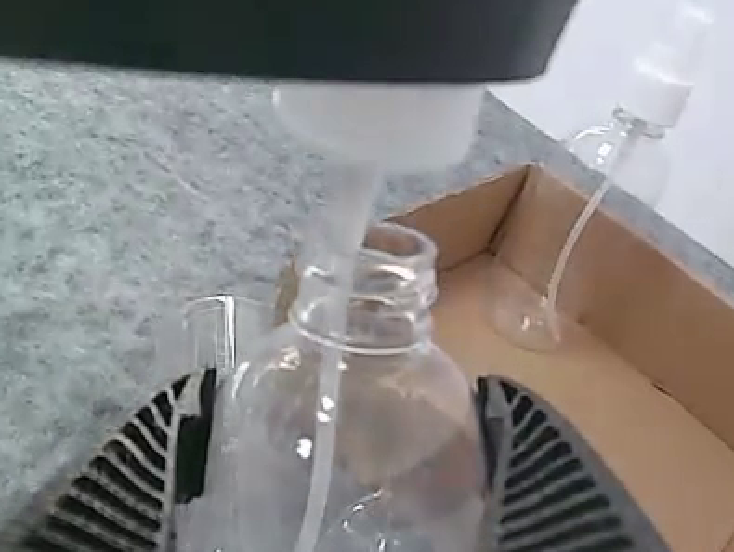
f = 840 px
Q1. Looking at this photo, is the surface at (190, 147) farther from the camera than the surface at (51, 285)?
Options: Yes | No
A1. Yes

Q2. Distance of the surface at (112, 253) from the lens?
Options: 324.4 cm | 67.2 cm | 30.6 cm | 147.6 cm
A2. 30.6 cm

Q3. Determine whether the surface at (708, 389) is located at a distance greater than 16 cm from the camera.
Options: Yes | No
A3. Yes

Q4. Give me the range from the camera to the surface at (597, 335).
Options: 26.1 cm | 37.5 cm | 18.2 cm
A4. 37.5 cm

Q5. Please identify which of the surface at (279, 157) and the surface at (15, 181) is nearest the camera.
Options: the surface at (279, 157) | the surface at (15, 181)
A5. the surface at (15, 181)

